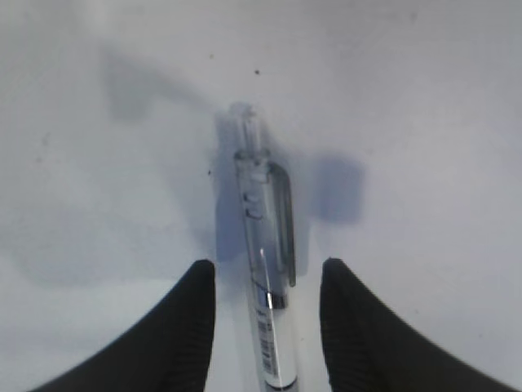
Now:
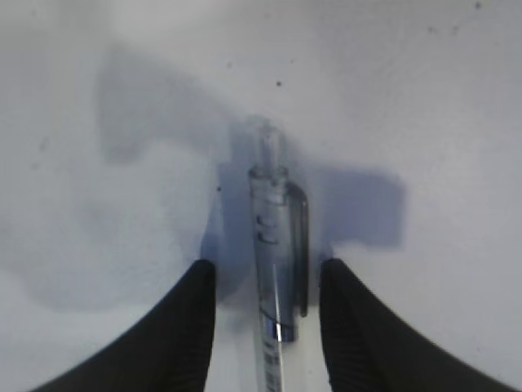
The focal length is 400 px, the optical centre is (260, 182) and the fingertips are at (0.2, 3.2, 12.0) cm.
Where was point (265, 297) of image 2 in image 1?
[256, 269]
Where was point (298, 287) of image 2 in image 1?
[285, 259]
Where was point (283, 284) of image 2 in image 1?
[271, 256]
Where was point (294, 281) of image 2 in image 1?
[281, 252]
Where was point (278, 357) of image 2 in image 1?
[270, 323]
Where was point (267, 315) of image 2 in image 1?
[259, 285]
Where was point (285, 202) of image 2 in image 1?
[268, 179]
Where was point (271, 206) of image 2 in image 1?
[255, 184]
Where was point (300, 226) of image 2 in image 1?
[284, 200]
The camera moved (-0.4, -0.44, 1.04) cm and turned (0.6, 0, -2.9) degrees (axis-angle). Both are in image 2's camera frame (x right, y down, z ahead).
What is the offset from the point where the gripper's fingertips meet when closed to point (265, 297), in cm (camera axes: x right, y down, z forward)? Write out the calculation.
Match in image 1: (256, 269)
Lens distortion: small
With the camera's turn undone = (256, 269) rotated by (-0.6, 0, 2.9) degrees = (251, 273)
Disparity in y = 273 - 297 = -24 px
Pixels from centre = 273 - 182 = 91 px
Depth = (focal length * move down - pixels from centre * move ahead) / disparity = (400 * (-0.44) - 91 * 1.04) / (-24) = (-176 - 94.64) / (-24) = -270.64 / (-24) = 11.3 cm
Right of the camera = (x - centre x) * depth / focal length = (265 - 260) * 11.3 / 400 = 0.1 cm
Down from the camera = (y - centre y) * depth / focal length = (297 - 182) * 11.3 / 400 = 3.2 cm
Offset = (right, down, depth) - fingertips = (0.1, 3.2, 11.3) - (0.2, 3.2, 12.0) = (-0.1, 0.0, -0.7) cm
Between the fingers? yes
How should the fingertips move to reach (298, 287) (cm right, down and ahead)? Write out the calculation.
Match in image 1: (285, 259)
Lens distortion: small
With the camera's turn undone = (285, 259) rotated by (-0.6, 0, 2.9) degrees = (281, 265)
Disparity in y = 265 - 287 = -22 px
Pixels from centre = 265 - 182 = 83 px
Depth = (focal length * move down - pixels from centre * move ahead) / disparity = (400 * (-0.44) - 83 * 1.04) / (-22) = (-176 - 86.32) / (-22) = -262.32 / (-22) = 11.9 cm
Right of the camera = (x - centre x) * depth / focal length = (298 - 260) * 11.9 / 400 = 1.1 cm
Down from the camera = (y - centre y) * depth / focal length = (287 - 182) * 11.9 / 400 = 3.1 cm
Offset = (right, down, depth) - fingertips = (1.1, 3.1, 11.9) - (0.2, 3.2, 12.0) = (0.9, -0.1, -0.1) cm
Between the fingers? yes
